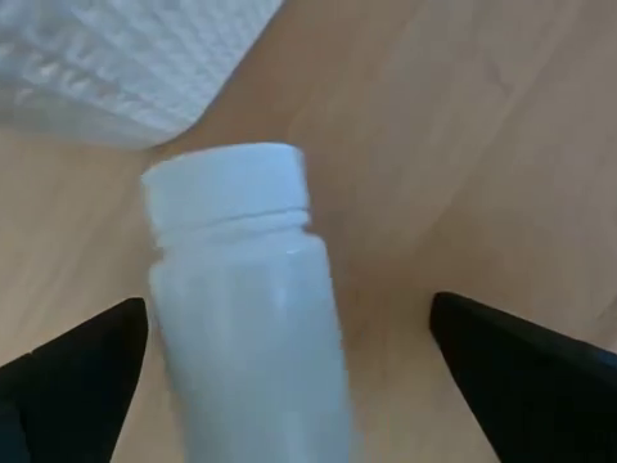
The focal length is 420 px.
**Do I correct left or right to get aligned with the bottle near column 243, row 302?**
Left.

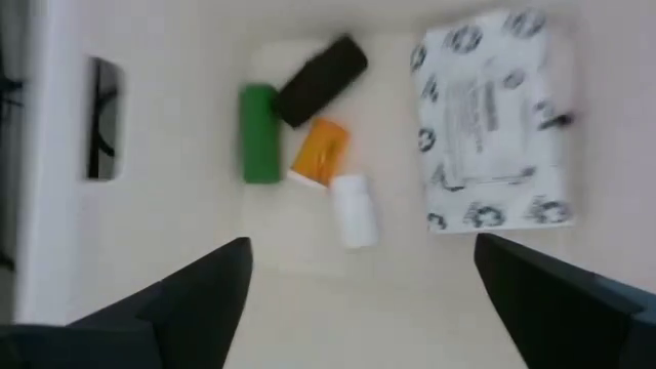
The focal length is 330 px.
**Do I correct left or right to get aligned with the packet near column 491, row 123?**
Right.

